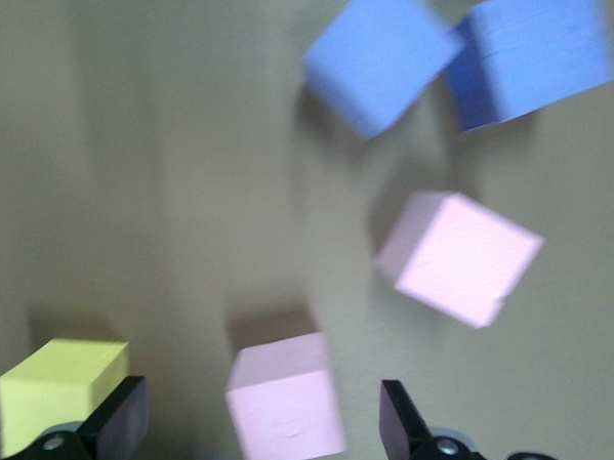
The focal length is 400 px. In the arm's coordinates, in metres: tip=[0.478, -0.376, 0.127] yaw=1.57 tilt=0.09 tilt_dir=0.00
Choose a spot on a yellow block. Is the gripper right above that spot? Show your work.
Yellow block: at (66, 379)
Going straight down, the gripper lands at: (275, 301)
Offset right in the picture ≈ -0.134 m
Offset up in the picture ≈ -0.033 m
Picture right, in the arm's axes = (cos(yaw), sin(yaw)) = (cos(1.57), sin(1.57)) = (0.001, 1.000)
Picture up, in the arm's axes = (-sin(yaw), cos(yaw)) = (-1.000, 0.001)
Move = offset right · picture right + offset up · picture up = -0.134 · (0.001, 1.000) + (-0.033) · (-1.000, 0.001) = (0.033, -0.134) m
Target = tip + move = (0.478, -0.376) + (0.033, -0.134) = (0.511, -0.510) m
Length of the move = √(0.033² + (-0.134)²) = 0.138 m
Lined up (within 0.02 m)? 0.138 ≥ 0.02, so no
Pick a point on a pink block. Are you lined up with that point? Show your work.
Pink block: at (453, 255)
Going straight down, the gripper lands at: (275, 301)
Offset right in the picture ≈ 0.105 m
Offset up in the picture ≈ 0.045 m
Picture right, in the arm's axes = (cos(yaw), sin(yaw)) = (cos(1.57), sin(1.57)) = (0.001, 1.000)
Picture up, in the arm's axes = (-sin(yaw), cos(yaw)) = (-1.000, 0.001)
Move = offset right · picture right + offset up · picture up = 0.105 · (0.001, 1.000) + 0.045 · (-1.000, 0.001) = (-0.045, 0.105) m
Target = tip + move = (0.478, -0.376) + (-0.045, 0.105) = (0.433, -0.271) m
Length of the move = √((-0.045)² + 0.105²) = 0.114 m
Lined up (within 0.02 m)? 0.114 ≥ 0.02, so no
